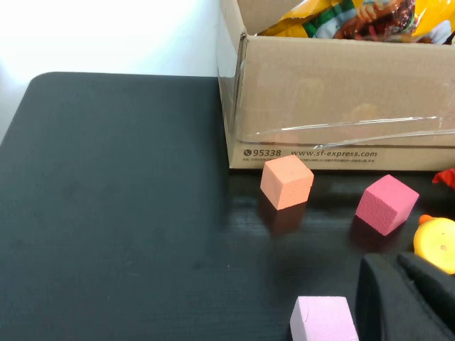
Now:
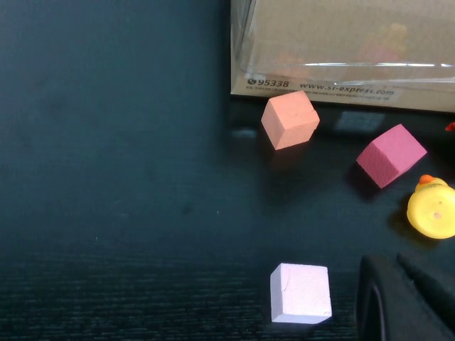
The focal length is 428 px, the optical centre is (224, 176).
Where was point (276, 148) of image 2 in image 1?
[277, 208]
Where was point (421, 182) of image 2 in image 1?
[421, 222]
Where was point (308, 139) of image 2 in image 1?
[306, 199]
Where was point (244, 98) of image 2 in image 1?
[242, 172]
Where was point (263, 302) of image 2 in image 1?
out of view
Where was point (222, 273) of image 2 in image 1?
[239, 322]
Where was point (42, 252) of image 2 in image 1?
[52, 313]
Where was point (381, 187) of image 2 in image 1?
[385, 234]
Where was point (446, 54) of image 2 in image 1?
[413, 107]
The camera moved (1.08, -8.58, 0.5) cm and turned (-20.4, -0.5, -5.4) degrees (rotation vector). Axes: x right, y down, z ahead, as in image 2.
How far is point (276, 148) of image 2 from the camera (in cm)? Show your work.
Same point in image 1: (277, 208)
Lens distortion: small
Corrected for the turn = (277, 208) rotated by (20.4, 0.5, 5.4) degrees = (287, 58)
Disparity in y = 58 - 148 = -90 px
Pixels from centre = 58 - 176 = -118 px
Depth = (focal length * move down - pixels from centre * move ahead) / disparity = (428 * (-8.58) - (-118) * 0.5) / (-90) = (-3672.24 - (-59)) / (-90) = -3613.24 / (-90) = 40.1 cm
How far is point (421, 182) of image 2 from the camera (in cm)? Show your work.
Same point in image 1: (421, 222)
Lens distortion: small
Corrected for the turn = (421, 222) rotated by (20.4, 0.5, 5.4) degrees = (431, 87)
Disparity in y = 87 - 182 = -95 px
Pixels from centre = 87 - 176 = -89 px
Depth = (focal length * move down - pixels from centre * move ahead) / disparity = (428 * (-8.58) - (-89) * 0.5) / (-95) = (-3672.24 - (-44.5)) / (-95) = -3627.74 / (-95) = 38.2 cm
